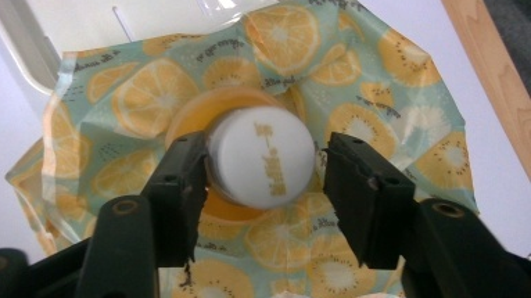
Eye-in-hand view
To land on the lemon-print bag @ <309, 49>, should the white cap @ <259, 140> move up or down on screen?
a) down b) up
b) up
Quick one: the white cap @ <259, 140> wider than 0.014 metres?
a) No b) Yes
b) Yes
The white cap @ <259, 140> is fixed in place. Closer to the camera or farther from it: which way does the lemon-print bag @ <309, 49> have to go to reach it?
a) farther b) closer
b) closer
